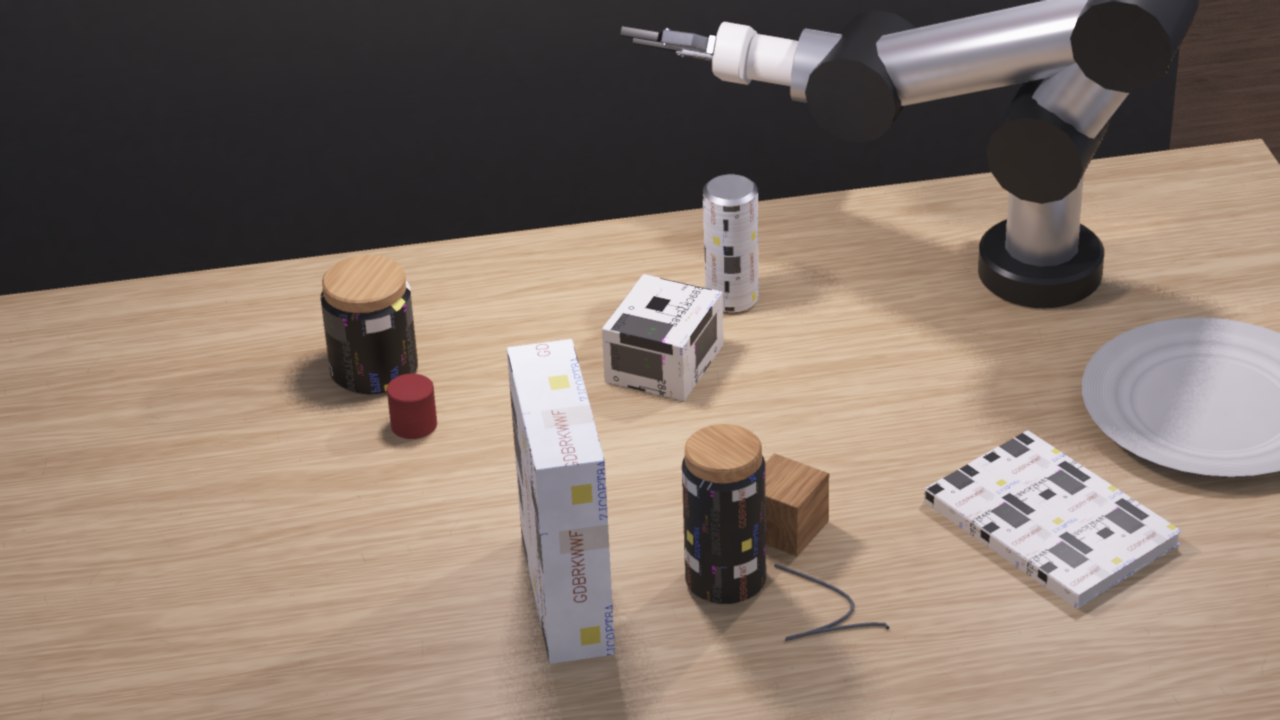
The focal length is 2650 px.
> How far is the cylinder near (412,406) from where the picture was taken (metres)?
~2.45 m.
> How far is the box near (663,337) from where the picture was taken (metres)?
~2.49 m.
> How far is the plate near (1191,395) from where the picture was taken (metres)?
~2.48 m.
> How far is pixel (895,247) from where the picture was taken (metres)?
~2.71 m.
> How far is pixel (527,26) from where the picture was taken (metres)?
~2.94 m.
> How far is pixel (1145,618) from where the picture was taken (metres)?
~2.25 m.
